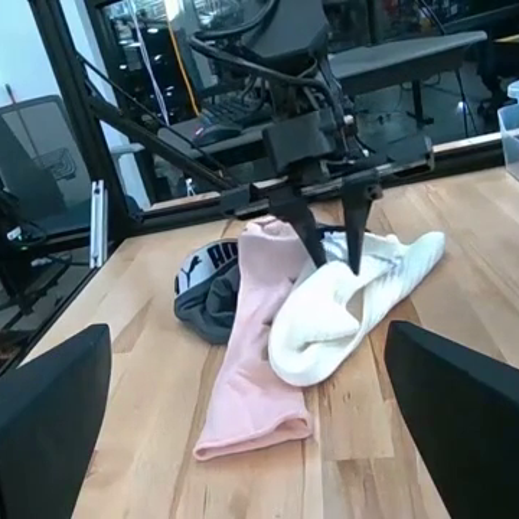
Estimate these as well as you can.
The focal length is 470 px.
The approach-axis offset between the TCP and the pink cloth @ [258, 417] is 6.8 inches.
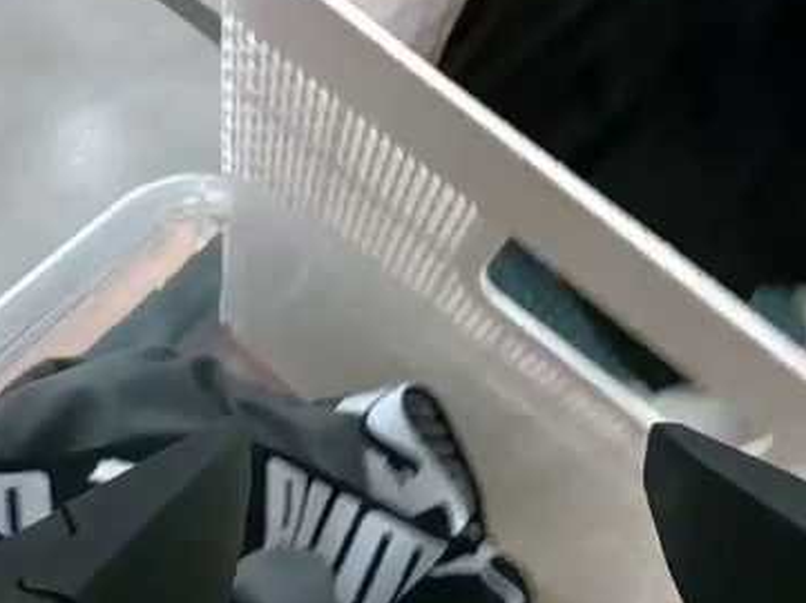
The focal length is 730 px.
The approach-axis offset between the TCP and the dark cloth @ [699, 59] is 8.4 inches.
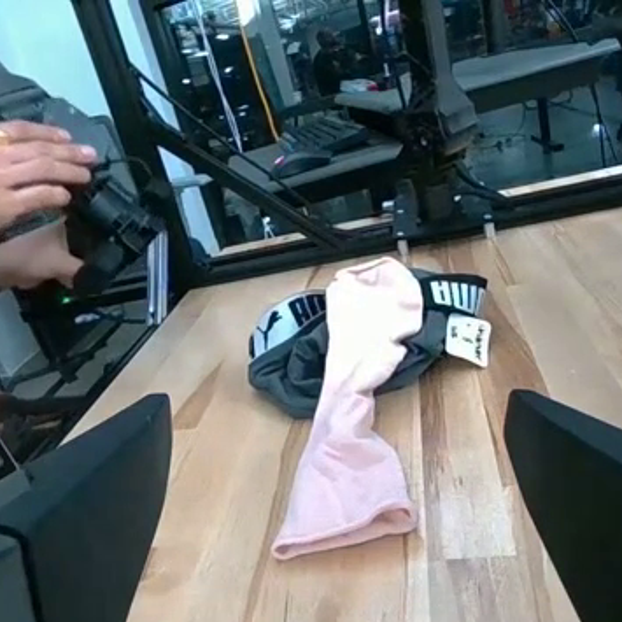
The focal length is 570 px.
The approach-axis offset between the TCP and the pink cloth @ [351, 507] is 6.8 inches.
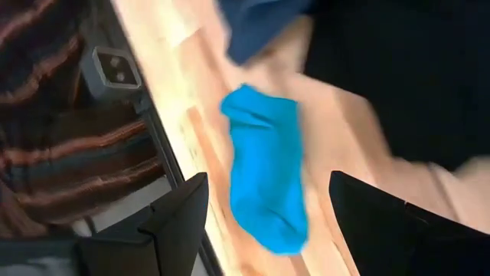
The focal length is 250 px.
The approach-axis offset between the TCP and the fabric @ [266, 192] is 4.1 inches.
